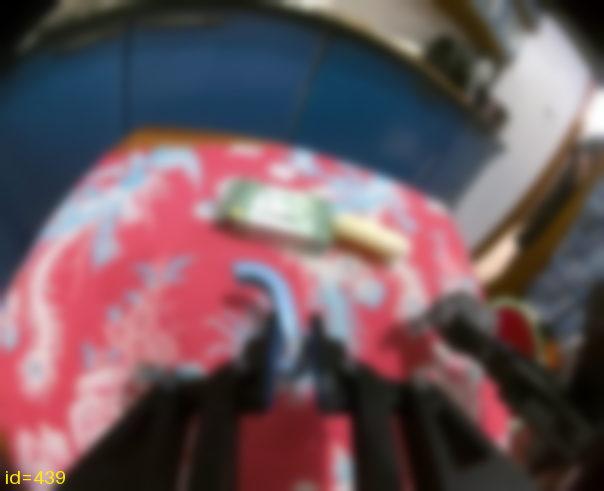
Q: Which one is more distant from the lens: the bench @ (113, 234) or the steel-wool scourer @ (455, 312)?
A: The bench.
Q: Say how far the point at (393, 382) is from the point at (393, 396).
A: About 7 mm.
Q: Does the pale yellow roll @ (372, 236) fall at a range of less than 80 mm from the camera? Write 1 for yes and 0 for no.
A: 0
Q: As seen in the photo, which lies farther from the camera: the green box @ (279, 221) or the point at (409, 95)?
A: The point at (409, 95).
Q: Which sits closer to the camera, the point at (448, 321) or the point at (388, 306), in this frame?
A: The point at (448, 321).
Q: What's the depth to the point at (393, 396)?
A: About 66 mm.
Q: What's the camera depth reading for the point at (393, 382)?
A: About 72 mm.
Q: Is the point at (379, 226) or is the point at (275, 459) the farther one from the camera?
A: The point at (379, 226).
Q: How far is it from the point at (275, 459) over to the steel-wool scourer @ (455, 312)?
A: About 155 mm.
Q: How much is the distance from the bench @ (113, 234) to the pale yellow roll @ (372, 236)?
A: About 240 mm.
